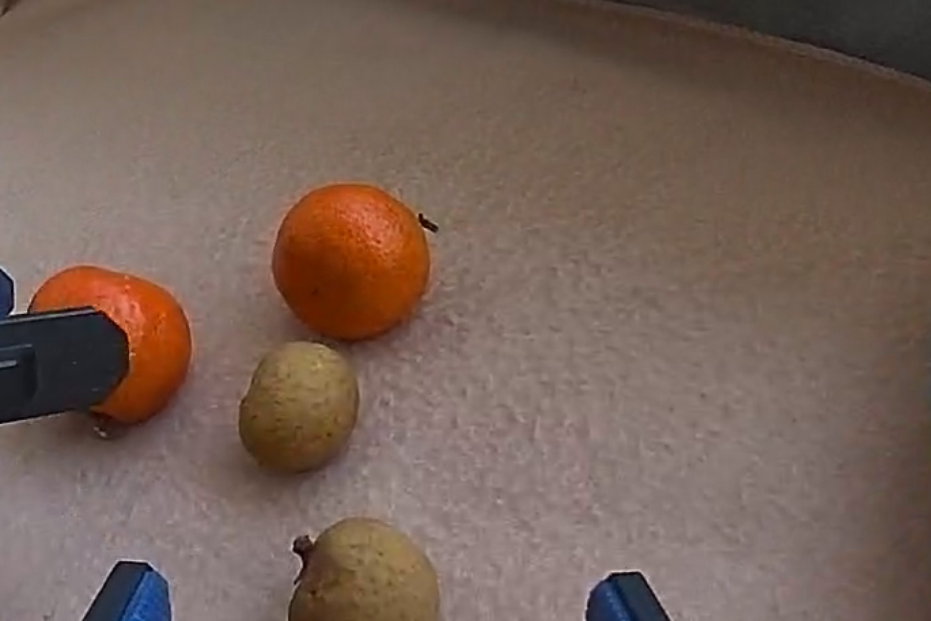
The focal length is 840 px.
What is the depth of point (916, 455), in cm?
15.4
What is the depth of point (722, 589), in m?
0.146
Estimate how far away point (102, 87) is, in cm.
30.4
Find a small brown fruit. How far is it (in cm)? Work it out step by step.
Location: (367, 589)
Edge pixels: (293, 596), (437, 610)
Size in pixels = sqrt((437 - 293)**2 + (610 - 596)**2) = 145 px
Real size ~ 2.5 cm
Distance = focal length * real size / size in pixels = 840 * 2.5 / 145 = 14.5 cm
